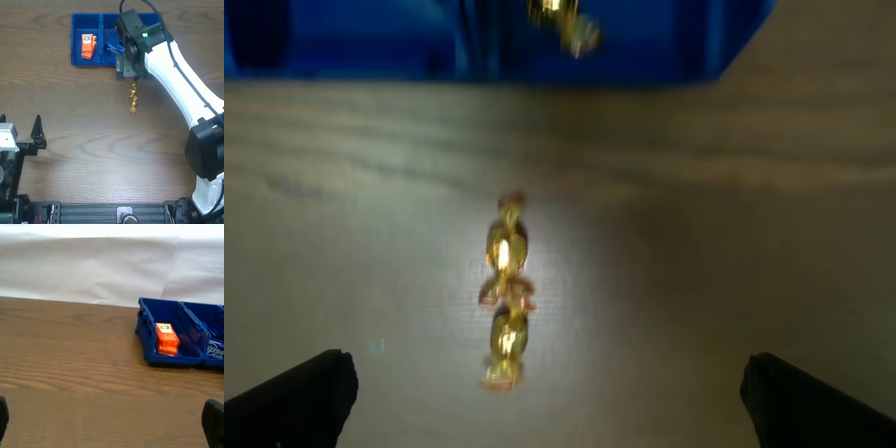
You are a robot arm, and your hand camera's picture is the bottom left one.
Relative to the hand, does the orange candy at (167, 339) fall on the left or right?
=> right
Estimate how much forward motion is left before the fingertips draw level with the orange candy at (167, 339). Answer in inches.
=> 11.6
